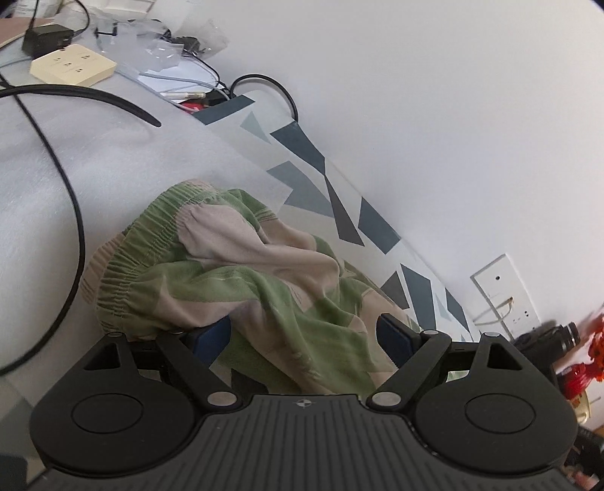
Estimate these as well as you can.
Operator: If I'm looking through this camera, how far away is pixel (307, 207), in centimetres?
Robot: 34.5
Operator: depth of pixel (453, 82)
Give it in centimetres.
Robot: 35.4
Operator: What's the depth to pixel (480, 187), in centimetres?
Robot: 43.5
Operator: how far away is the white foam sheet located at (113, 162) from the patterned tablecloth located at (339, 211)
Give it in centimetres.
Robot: 29.9
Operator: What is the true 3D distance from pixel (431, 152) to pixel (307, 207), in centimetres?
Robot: 26.0
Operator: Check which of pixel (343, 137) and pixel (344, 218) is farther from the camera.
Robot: pixel (343, 137)
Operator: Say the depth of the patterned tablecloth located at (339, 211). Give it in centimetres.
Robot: 39.9
